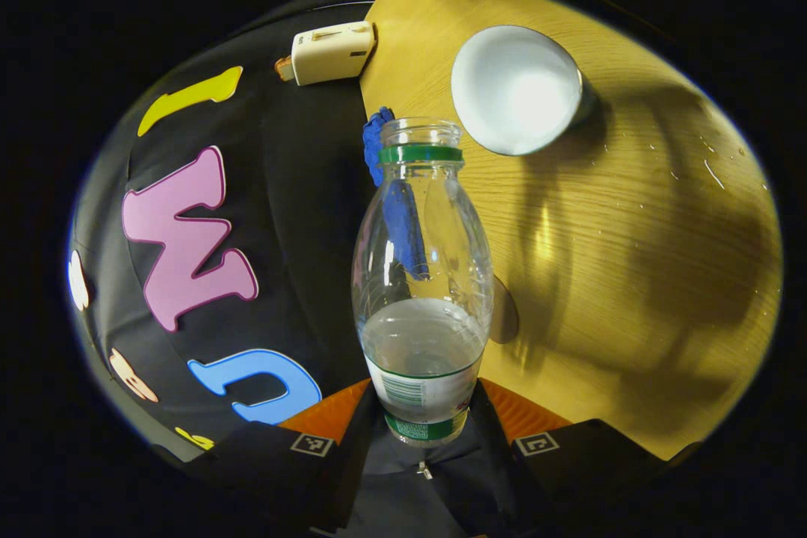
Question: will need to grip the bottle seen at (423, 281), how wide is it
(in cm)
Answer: Approx. 5.1 centimetres

